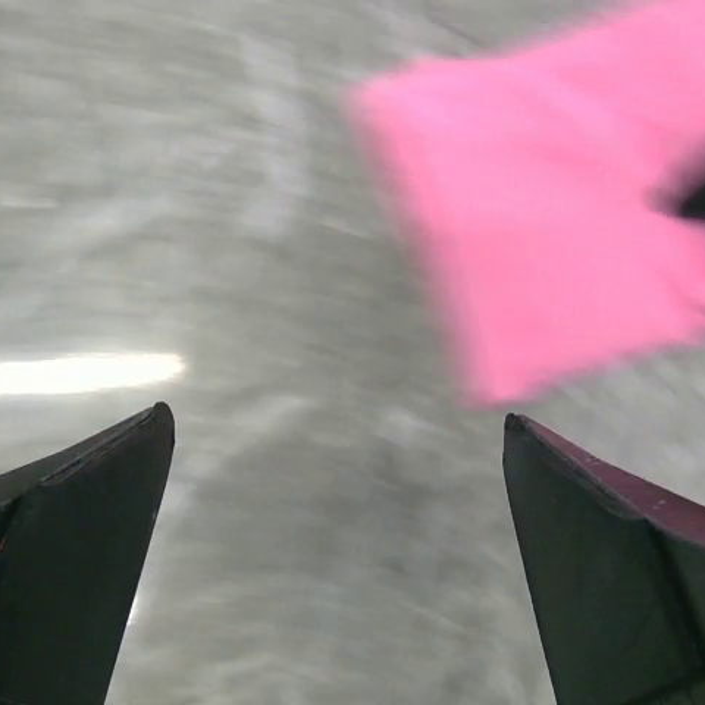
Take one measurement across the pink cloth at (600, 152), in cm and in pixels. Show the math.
Actual size ≈ 23.4 cm
Opposite edges: (565, 32), (659, 347)
Apparent size = sqrt((659 - 565)^2 + (347 - 32)^2) = 329 px
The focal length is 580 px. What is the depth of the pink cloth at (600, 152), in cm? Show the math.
Distance from the camera = focal length * actual size / apparent size = 580 * 23.4 / 329 = 41.3 cm
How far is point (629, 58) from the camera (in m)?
0.40
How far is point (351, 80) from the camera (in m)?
0.37
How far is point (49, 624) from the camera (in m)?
0.09
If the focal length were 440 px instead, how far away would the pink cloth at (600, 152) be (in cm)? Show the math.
Distance from the camera = focal length * actual size / apparent size = 440 * 23.4 / 329 = 31.3 cm
